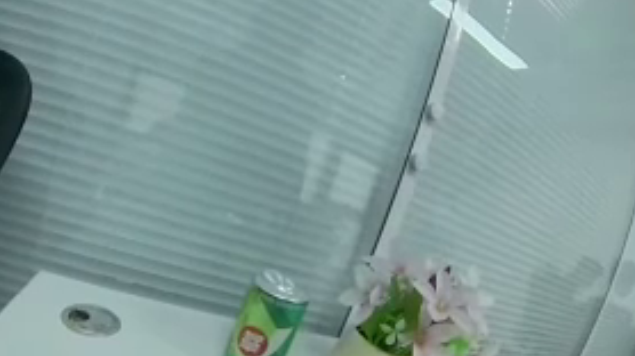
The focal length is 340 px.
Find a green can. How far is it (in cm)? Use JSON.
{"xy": [275, 309], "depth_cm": 33.1}
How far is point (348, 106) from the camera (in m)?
0.539
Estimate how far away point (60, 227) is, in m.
0.460
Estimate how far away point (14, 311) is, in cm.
30.7
